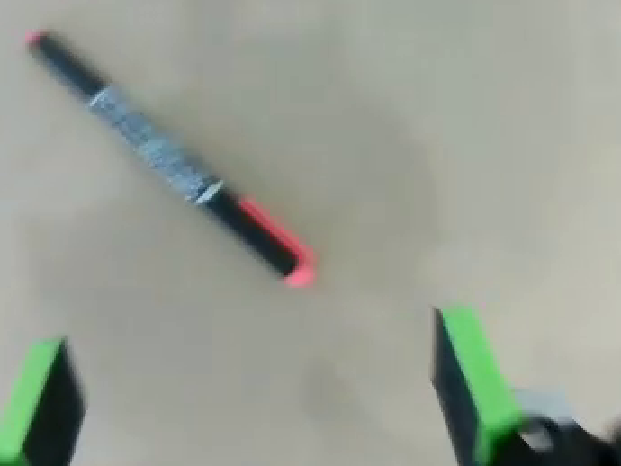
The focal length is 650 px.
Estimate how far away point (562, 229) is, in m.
0.24
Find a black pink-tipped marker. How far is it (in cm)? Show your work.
Location: (155, 148)
Edges: (27, 39), (311, 277)
Size in pixels = √((311 − 27)² + (277 − 39)²) = 371 px
Actual size ≈ 13.8 cm
Distance = focal length × actual size / size in pixels = 650 × 13.8 / 371 = 24.2 cm
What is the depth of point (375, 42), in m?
0.23
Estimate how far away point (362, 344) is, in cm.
25.2
